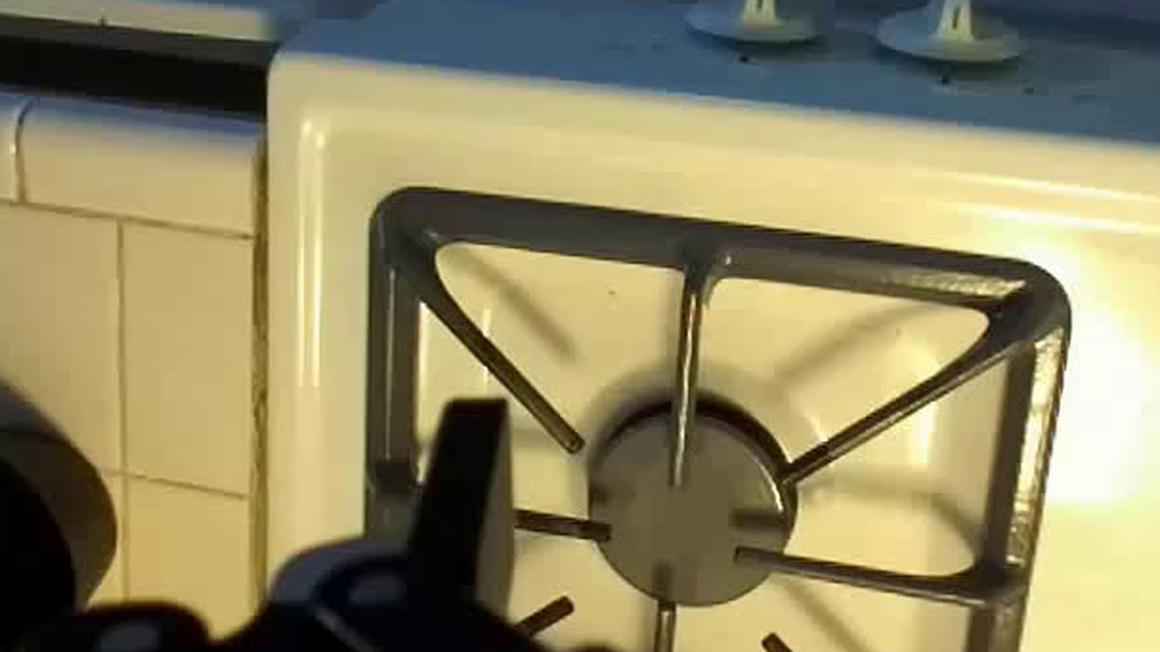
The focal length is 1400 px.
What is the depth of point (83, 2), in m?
0.567
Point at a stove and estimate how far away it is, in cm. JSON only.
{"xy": [889, 308], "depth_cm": 52.1}
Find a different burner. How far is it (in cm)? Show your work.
Position in the image: (685, 528)
Edge pixels: (659, 405), (724, 601)
Apparent span = √((724 − 659)² + (601 − 405)²) = 206 px
True span ≈ 8.5 cm
Depth = focal length × true span / apparent span = 1400 × 8.5 / 206 = 57.8 cm
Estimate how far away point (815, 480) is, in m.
0.551
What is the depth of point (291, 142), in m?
0.522
